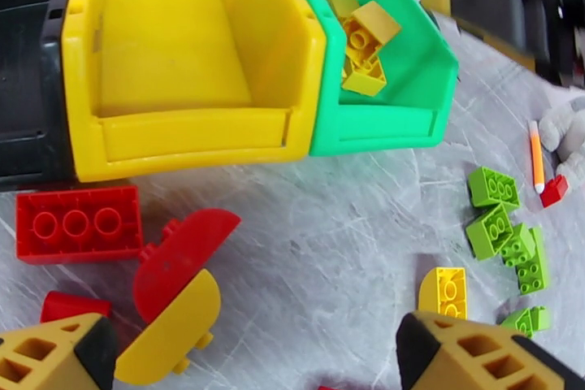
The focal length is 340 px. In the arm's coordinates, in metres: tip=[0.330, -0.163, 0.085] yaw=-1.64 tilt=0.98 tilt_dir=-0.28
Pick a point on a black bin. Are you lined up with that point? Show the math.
Black bin: at (0, 67)
Going straight down, the gripper lands at: (213, 331)
Error right in the image: about -0.165 m
Error up in the image: about 0.143 m
Image right, in the arm's axes = (cos(yaw), sin(yaw)) = (cos(-1.64), sin(-1.64)) = (-0.069, -0.998)
Image up, in the arm's axes = (-sin(yaw), cos(yaw)) = (0.998, -0.069)
Move = error right * image right + error up * image up = -0.165 * (-0.069, -0.998) + 0.143 * (0.998, -0.069) = (0.154, 0.155) m
New position = tip + move = (0.330, -0.163) + (0.154, 0.155) = (0.484, -0.008) m
Distance to move = sqrt(0.154^2 + 0.155^2) = 0.218 m
Lined up (within 0.02 m)? 0.218 >= 0.02, so no
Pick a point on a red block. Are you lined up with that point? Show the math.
Red block: at (76, 224)
Going straight down, the gripper lands at: (213, 331)
Error right in the image: about -0.072 m
Error up in the image: about 0.043 m
Image right, in the arm's axes = (cos(yaw), sin(yaw)) = (cos(-1.64), sin(-1.64)) = (-0.069, -0.998)
Image up, in the arm's axes = (-sin(yaw), cos(yaw)) = (0.998, -0.069)
Move = error right * image right + error up * image up = -0.072 * (-0.069, -0.998) + 0.043 * (0.998, -0.069) = (0.048, 0.069) m
New position = tip + move = (0.330, -0.163) + (0.048, 0.069) = (0.378, -0.094) m
Distance to move = sqrt(0.048^2 + 0.069^2) = 0.084 m
Lined up (within 0.02 m)? 0.084 >= 0.02, so no
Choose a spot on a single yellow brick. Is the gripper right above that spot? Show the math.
Single yellow brick: at (444, 292)
Going straight down, the gripper lands at: (213, 331)
Error right in the image: about 0.143 m
Error up in the image: about 0.016 m
Image right, in the arm's axes = (cos(yaw), sin(yaw)) = (cos(-1.64), sin(-1.64)) = (-0.069, -0.998)
Image up, in the arm's axes = (-sin(yaw), cos(yaw)) = (0.998, -0.069)
Move = error right * image right + error up * image up = 0.143 * (-0.069, -0.998) + 0.016 * (0.998, -0.069) = (0.006, -0.144) m
New position = tip + move = (0.330, -0.163) + (0.006, -0.144) = (0.336, -0.307) m
Distance to move = sqrt(0.006^2 + (-0.144)^2) = 0.144 m
Lined up (within 0.02 m)? 0.144 >= 0.02, so no
